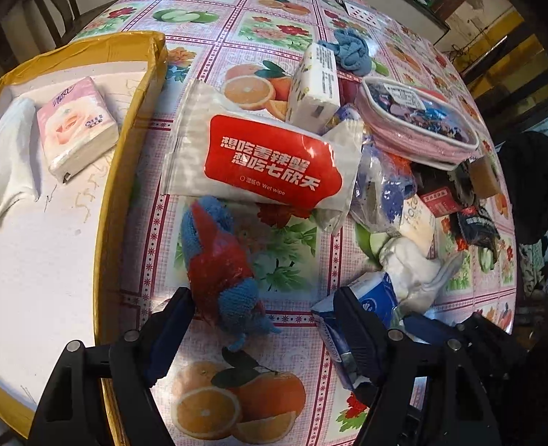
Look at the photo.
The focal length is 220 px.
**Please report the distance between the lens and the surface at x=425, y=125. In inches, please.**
That's 4.5 inches.

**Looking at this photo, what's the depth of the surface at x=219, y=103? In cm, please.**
It's roughly 11.0 centimetres from the lens.

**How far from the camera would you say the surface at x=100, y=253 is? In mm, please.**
The surface at x=100, y=253 sits about 80 millimetres away.

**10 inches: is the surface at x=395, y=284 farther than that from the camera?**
no

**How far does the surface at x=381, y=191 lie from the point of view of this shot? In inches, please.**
4.7 inches or so.

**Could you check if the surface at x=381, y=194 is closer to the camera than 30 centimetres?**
yes

